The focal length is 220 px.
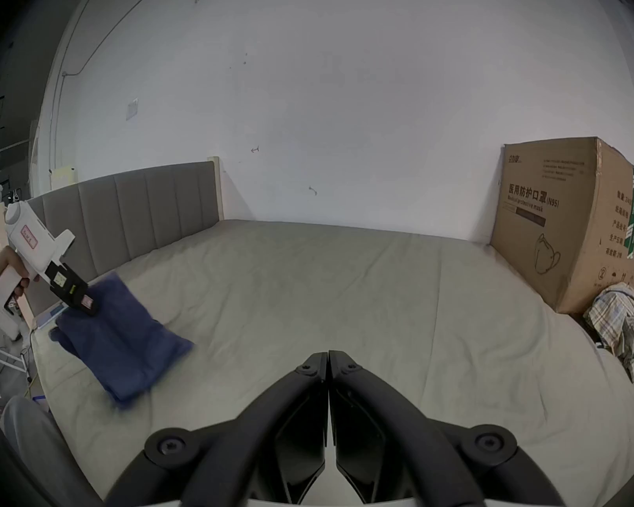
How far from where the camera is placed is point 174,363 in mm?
305

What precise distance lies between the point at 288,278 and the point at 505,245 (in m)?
0.903

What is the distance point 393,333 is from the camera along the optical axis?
1.261 feet

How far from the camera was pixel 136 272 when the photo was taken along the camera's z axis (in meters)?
0.615

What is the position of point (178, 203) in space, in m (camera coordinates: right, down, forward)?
(-0.680, -0.246, 0.948)

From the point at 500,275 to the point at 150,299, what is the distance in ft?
3.463

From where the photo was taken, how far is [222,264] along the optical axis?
2.223 feet

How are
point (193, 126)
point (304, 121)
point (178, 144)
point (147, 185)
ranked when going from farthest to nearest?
point (178, 144), point (193, 126), point (304, 121), point (147, 185)

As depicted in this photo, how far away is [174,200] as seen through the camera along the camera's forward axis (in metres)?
0.924

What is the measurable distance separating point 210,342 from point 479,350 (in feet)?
1.629

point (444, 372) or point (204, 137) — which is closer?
point (444, 372)

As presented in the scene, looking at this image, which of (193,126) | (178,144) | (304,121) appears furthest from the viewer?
(178,144)

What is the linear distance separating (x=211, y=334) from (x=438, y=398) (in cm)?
40.5

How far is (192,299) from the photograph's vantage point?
0.486 m

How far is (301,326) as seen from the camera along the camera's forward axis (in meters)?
0.413

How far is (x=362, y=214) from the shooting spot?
1.067m

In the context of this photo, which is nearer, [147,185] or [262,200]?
[147,185]

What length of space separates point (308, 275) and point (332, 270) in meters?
0.074

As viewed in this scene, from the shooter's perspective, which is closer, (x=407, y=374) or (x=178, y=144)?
(x=407, y=374)

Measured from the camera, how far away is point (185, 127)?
1187 millimetres

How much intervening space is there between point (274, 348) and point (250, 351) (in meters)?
0.042

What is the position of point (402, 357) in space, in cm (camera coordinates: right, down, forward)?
(14.0, 17.4, 32.7)

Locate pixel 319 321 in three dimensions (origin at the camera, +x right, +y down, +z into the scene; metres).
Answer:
(0.003, 0.133, 0.426)
